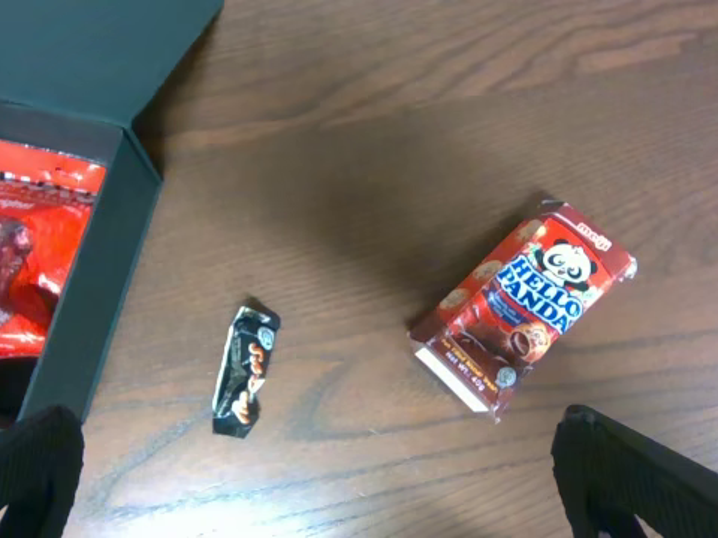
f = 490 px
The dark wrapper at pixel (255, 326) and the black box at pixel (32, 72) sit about 0.209 metres from each other.
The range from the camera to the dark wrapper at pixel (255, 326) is 0.321 metres.
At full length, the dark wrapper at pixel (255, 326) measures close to 0.079 metres.
